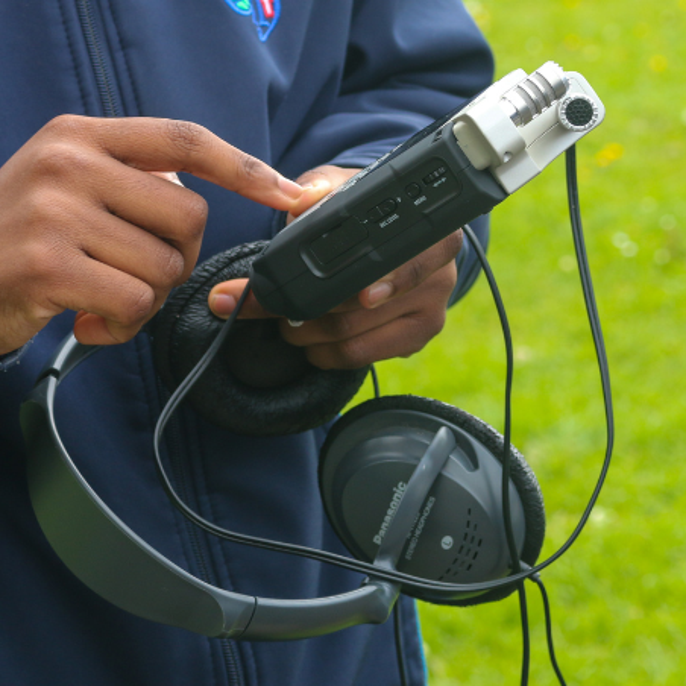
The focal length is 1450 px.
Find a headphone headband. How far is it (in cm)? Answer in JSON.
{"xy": [149, 566], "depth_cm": 48.1}
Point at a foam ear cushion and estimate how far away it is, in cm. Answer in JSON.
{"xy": [492, 446], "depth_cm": 58.3}
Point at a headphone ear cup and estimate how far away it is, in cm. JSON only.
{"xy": [395, 457], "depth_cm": 56.8}
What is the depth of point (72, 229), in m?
0.466
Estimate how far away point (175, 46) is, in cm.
56.5
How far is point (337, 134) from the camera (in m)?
0.632
